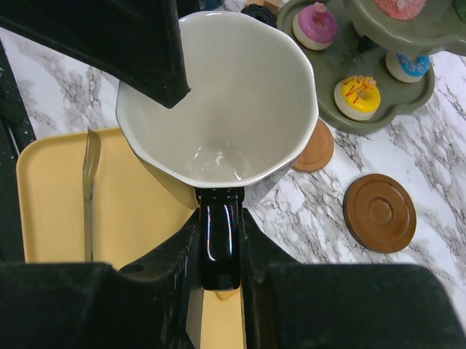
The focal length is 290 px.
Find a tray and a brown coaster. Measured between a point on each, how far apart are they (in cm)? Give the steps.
Tray: at (338, 62), depth ≈ 45.1 cm
Brown coaster: at (379, 212), depth ≈ 39.4 cm
Difference across the image ≈ 23.5 cm
Depth difference = 45.1 - 39.4 = 5.7 cm
Total distance = √(difference across the image² + depth difference²) = √(23.5² + 5.7²) = 24.2 cm
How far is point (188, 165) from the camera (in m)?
0.177
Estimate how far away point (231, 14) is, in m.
0.129
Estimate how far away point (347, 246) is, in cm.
37.6
